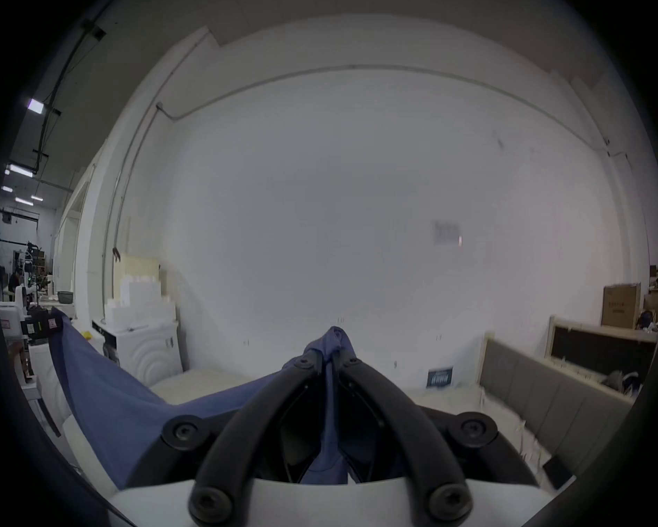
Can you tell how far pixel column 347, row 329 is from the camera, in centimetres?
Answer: 114.5 cm
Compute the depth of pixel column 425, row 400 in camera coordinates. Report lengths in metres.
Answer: 0.850 m
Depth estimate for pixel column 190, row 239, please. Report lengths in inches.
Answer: 54.2 in
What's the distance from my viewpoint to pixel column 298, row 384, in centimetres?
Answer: 7.1 cm
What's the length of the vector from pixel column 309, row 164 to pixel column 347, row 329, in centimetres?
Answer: 112.3 cm
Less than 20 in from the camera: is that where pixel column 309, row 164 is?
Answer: nope
